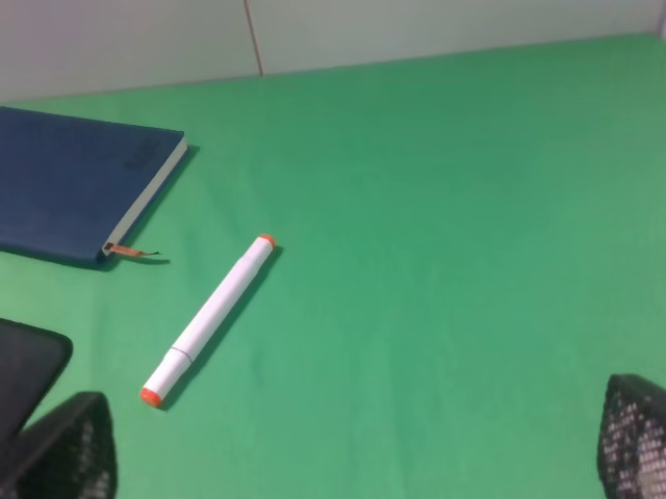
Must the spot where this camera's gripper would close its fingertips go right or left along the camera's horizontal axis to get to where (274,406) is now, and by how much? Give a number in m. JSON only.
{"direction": "left", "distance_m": 0.040}

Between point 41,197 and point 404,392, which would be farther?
point 41,197

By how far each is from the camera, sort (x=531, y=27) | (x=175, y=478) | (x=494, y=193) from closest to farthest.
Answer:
(x=175, y=478) → (x=494, y=193) → (x=531, y=27)

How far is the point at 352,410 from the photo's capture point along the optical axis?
0.39 meters

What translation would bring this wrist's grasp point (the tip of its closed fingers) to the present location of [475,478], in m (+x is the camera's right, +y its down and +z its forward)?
(0.077, 0.096, 0.236)

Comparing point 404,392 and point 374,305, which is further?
point 374,305

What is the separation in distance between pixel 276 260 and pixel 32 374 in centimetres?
18.7

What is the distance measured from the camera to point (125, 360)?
437 millimetres

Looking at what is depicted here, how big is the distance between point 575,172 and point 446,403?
0.24 metres

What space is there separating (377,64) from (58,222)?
352 mm

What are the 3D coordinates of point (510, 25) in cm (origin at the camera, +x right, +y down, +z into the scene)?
(18.0, -22.9, 63.3)

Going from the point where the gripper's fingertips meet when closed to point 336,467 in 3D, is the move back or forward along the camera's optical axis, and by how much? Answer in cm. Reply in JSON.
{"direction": "forward", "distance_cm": 24.9}

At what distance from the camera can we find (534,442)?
36.7 centimetres

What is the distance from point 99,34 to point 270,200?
0.848 ft

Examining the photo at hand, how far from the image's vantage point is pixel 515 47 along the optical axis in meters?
0.66

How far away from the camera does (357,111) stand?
0.61 meters

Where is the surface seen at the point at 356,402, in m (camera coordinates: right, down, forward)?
(0.016, 0.094, 0.395)

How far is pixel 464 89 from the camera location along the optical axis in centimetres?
61.4

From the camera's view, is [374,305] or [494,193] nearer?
[374,305]

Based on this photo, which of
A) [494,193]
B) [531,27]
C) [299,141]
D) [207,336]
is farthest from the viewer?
[531,27]

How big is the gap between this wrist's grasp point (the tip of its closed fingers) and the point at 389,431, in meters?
0.27

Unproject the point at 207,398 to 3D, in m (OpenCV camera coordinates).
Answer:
(-0.080, 0.094, 0.409)

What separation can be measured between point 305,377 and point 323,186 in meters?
0.19

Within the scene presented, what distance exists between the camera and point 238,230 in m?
0.51

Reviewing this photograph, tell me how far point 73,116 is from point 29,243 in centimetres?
16.7

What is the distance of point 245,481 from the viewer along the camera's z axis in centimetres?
36.9

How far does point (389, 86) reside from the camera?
631 millimetres
